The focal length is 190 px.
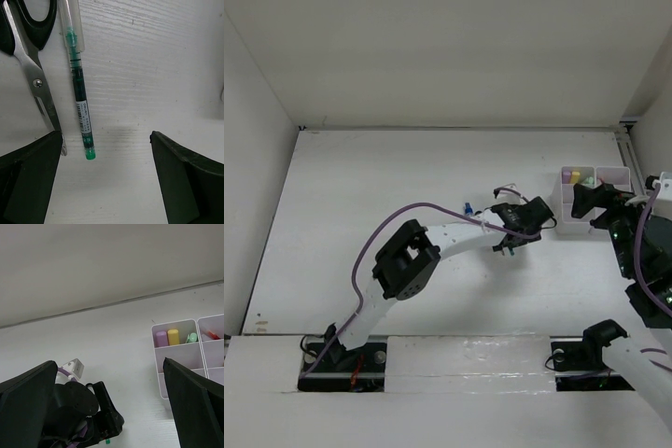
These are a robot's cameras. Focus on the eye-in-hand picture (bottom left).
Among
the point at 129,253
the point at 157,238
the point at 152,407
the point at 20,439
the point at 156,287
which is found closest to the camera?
the point at 20,439

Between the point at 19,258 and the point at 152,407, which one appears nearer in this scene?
the point at 152,407

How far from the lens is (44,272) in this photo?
2.207 feet

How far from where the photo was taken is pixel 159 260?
0.614 m

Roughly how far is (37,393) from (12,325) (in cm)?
87.2

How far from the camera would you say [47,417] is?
8.58 inches

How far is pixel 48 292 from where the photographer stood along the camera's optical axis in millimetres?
739

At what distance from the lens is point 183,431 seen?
10.4 cm

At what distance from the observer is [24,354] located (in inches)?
28.01

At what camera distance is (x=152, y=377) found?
0.496m

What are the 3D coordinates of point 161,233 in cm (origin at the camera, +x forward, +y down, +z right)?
(55.1, -29.6, 14.4)

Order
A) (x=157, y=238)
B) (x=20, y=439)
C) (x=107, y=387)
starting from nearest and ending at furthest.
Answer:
(x=20, y=439) < (x=107, y=387) < (x=157, y=238)

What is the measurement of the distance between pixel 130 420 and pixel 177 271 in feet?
1.608

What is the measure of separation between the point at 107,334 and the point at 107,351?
7.2cm

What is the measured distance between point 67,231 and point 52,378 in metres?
0.548

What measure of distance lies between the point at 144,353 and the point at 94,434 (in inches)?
11.06

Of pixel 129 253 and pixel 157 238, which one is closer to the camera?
pixel 157 238

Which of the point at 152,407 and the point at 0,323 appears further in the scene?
the point at 0,323

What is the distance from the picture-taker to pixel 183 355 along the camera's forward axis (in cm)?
42.3

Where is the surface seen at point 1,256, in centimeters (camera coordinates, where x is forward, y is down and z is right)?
(63.8, -26.1, -36.5)

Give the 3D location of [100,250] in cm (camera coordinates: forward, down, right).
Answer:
(60.2, -26.6, -3.7)

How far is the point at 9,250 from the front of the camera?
0.618 meters

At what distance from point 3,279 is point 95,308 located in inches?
13.80
